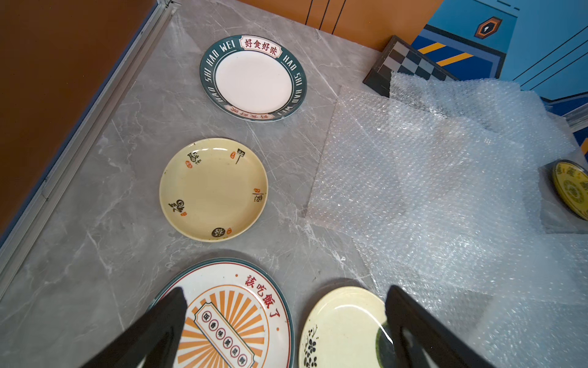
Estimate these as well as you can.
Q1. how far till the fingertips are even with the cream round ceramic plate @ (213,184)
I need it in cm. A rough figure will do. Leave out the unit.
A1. 22

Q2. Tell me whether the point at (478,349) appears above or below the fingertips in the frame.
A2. below

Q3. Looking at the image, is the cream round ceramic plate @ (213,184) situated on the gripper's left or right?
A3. left

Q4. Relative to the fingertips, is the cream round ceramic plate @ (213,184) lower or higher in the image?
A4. higher

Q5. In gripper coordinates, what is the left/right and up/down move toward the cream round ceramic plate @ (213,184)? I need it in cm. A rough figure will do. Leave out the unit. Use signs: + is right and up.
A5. -11, -6

